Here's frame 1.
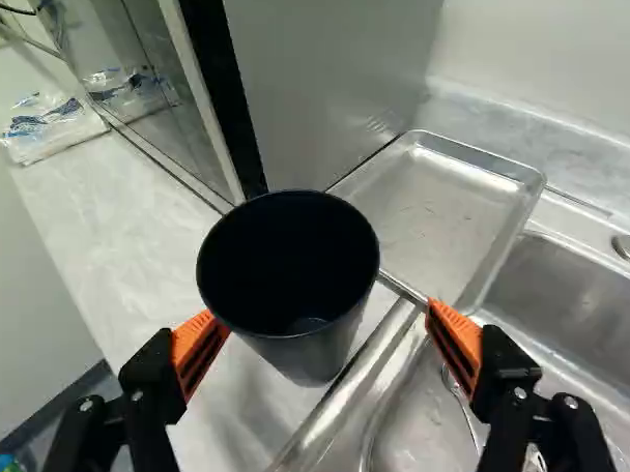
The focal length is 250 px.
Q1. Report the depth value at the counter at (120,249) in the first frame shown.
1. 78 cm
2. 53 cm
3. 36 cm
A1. 3

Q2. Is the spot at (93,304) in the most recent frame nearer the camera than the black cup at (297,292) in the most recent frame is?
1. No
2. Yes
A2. 1

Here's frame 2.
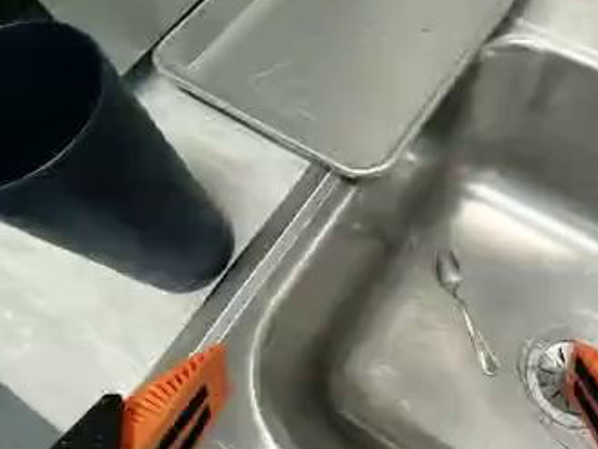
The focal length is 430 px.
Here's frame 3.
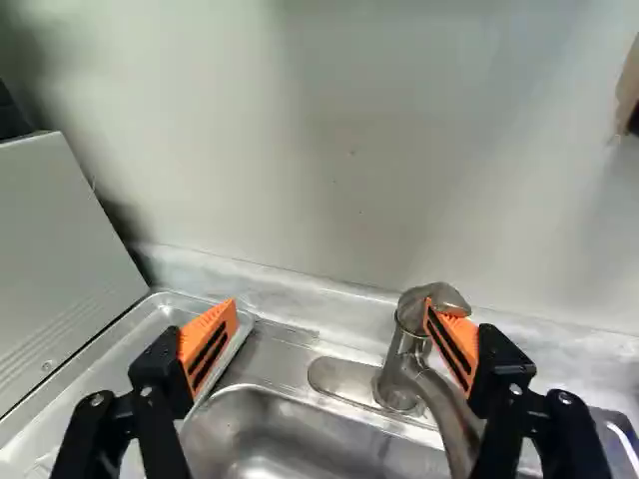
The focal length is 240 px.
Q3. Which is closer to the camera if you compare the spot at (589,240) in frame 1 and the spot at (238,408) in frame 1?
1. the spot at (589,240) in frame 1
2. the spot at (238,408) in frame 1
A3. 2

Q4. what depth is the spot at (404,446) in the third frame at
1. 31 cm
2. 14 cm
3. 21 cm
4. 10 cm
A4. 1

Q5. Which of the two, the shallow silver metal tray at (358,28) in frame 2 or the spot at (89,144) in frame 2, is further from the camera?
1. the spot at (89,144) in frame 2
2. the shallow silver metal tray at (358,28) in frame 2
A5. 2

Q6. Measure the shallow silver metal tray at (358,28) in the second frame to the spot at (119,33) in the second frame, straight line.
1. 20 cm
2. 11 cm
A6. 1

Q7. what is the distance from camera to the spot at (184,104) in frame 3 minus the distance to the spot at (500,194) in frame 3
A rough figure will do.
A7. 5 cm.

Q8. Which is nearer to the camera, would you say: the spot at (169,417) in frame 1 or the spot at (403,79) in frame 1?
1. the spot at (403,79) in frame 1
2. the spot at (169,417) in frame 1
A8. 2

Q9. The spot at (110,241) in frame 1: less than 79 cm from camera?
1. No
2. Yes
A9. 2

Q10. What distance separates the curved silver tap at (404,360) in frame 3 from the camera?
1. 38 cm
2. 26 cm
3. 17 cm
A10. 2

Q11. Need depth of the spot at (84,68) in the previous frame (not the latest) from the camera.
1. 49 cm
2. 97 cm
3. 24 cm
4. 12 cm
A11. 3

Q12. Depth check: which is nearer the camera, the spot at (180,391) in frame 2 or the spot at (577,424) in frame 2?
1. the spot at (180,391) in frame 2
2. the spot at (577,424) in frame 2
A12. 1

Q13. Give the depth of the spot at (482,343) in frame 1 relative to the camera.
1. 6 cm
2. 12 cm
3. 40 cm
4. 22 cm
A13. 2

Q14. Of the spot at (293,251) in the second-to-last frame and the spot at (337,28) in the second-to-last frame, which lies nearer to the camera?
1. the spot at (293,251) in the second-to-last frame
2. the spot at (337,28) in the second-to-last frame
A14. 1

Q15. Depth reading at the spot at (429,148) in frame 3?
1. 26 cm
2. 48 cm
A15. 1

